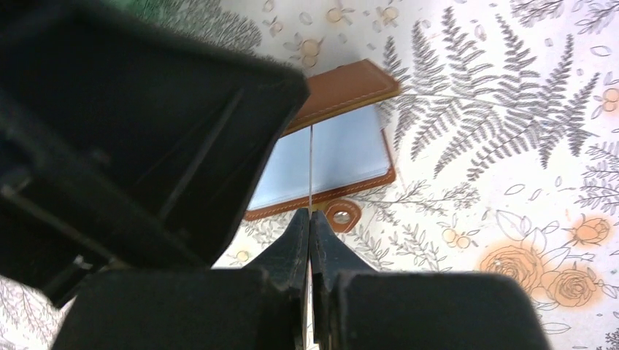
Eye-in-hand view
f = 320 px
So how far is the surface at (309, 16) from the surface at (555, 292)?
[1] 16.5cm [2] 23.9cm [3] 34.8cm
2
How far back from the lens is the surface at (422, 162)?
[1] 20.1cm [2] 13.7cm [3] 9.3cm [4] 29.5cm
1
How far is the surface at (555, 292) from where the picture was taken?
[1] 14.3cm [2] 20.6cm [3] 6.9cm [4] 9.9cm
2
